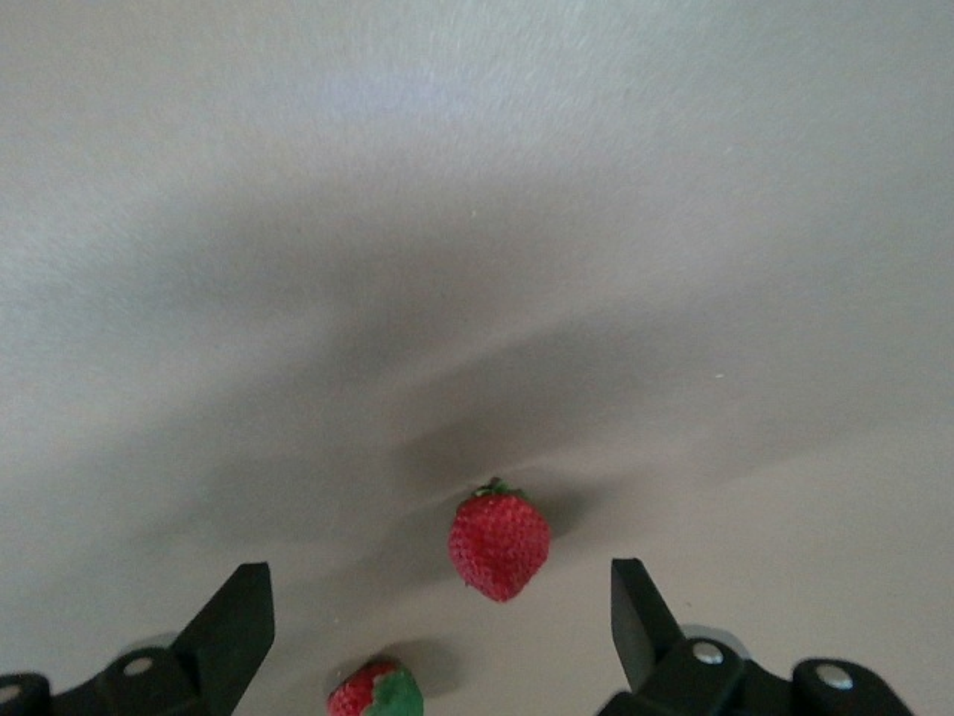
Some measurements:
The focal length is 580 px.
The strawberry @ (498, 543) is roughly 3.3 centimetres across.
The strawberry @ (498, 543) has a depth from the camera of 18.5 centimetres.
